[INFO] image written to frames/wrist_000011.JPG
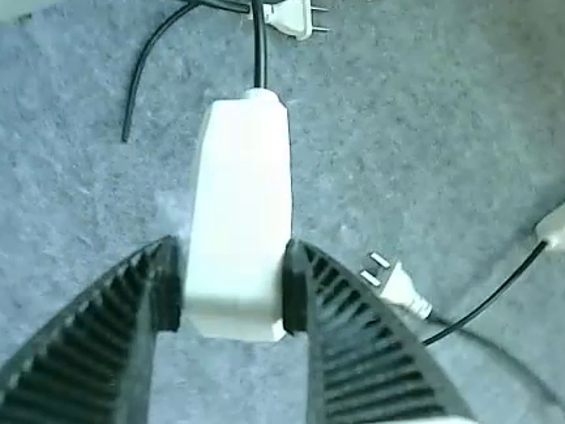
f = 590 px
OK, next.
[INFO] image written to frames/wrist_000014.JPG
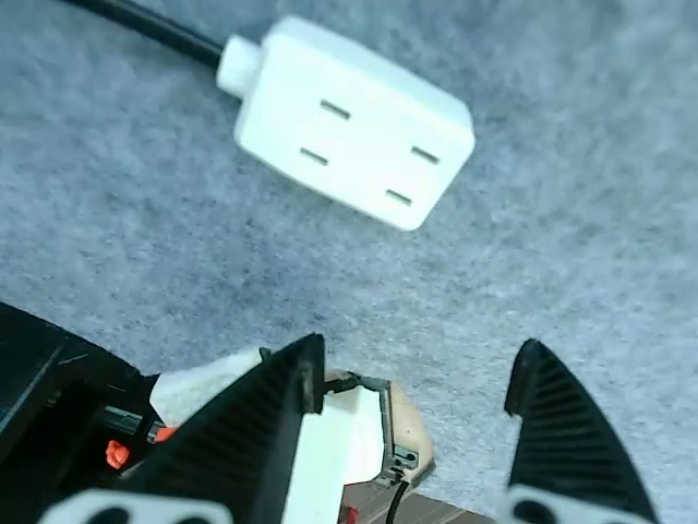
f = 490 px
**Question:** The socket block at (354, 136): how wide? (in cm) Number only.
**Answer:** 3.2

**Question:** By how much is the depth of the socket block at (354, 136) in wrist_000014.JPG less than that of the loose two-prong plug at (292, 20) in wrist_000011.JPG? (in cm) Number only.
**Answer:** 23.3

